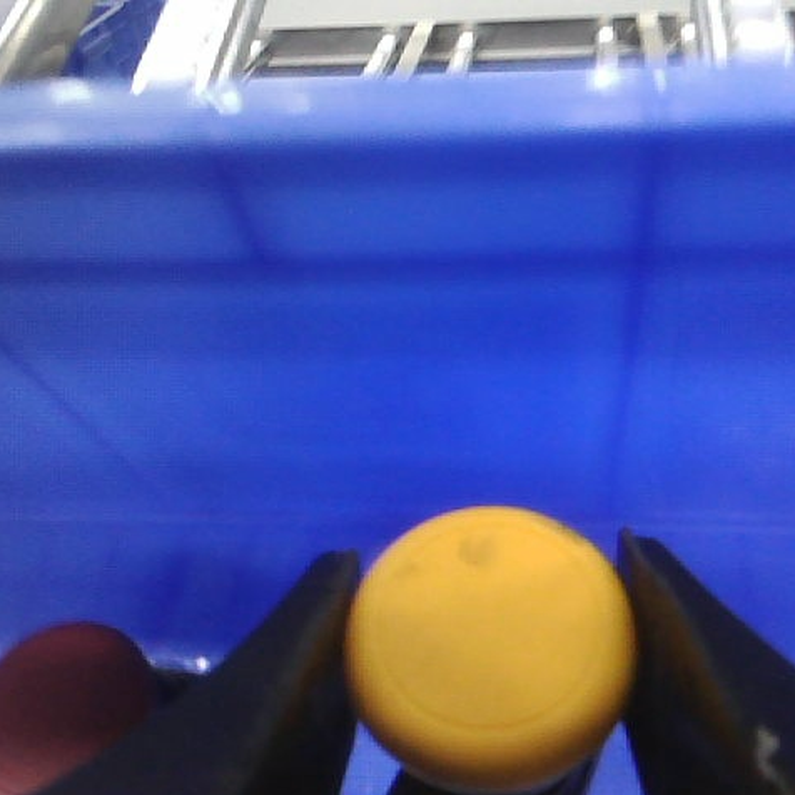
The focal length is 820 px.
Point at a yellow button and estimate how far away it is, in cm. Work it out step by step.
Pixel: (490, 655)
Edge pixels: (346, 649), (633, 649)
Size in pixels = 633 - 346 = 287 px
Physical size ~ 3.5 cm
Distance = focal length * physical size / size in pixels = 820 * 3.5 / 287 = 10.0 cm
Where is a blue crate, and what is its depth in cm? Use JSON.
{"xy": [268, 324], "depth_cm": 17.8}
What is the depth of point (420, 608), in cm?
10.2
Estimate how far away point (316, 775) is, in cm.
8.9
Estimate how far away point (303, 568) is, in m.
0.258
